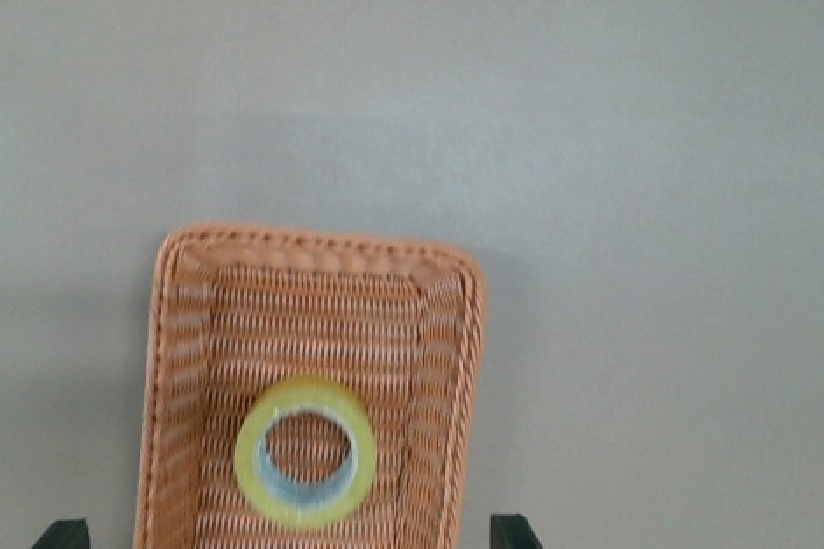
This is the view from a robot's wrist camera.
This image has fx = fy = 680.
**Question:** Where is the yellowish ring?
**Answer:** Inside the woven basket.

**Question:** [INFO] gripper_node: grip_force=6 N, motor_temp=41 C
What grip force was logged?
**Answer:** The logged grip force was 6 N.

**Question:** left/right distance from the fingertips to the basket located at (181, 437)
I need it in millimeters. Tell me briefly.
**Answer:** From here, 106 mm to the left.

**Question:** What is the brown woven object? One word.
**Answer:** Basket

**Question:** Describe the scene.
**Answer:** A brown woven basket sits on a plain grey surface, with a roll of yellowish clear tape inside it. Two dark gripper tips show at the bottom edge of the view.

